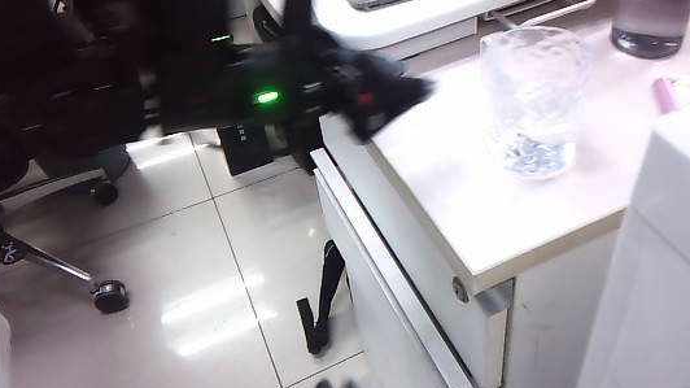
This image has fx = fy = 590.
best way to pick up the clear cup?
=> Grip the sides gently, keep it upright.
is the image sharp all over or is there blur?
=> There's motion blur, most obvious on the dark arm at the upper left.
Can you estimate how wide the mug near 531,100 actually is, in mm? Reply in plain English.
=> Best guess: 71 millimeters.
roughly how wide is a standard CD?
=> About 12 cm across.
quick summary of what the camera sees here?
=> A blurry black robot arm with a green light is next to a white drawer cabinet with a clear cup on top, over a shiny tiled floor.
how far away is the mug near 531,100 from the camera in this shot
Give it in mm. Reply in plain English.
=> About 434 millimeters.
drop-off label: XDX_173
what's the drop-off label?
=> The drop-off label is XDX_173.
